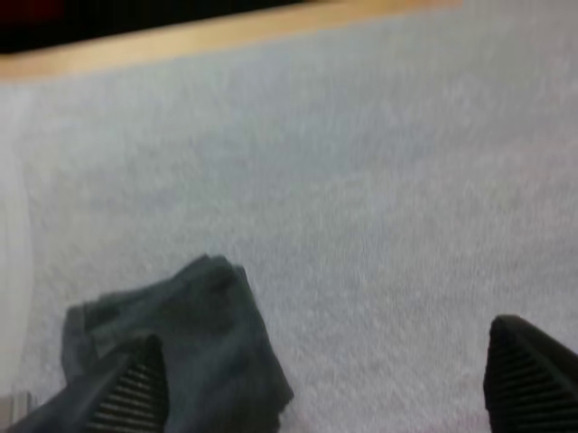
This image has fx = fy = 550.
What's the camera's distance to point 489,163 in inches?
In camera coordinates, point 489,163 has a depth of 22.0 inches.

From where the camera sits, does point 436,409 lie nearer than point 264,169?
Yes

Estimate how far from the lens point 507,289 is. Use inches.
Point 507,289 lies at roughly 19.0 inches from the camera.

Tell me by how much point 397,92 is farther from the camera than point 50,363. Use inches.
The front-to-back separation from point 50,363 back to point 397,92 is 6.1 inches.

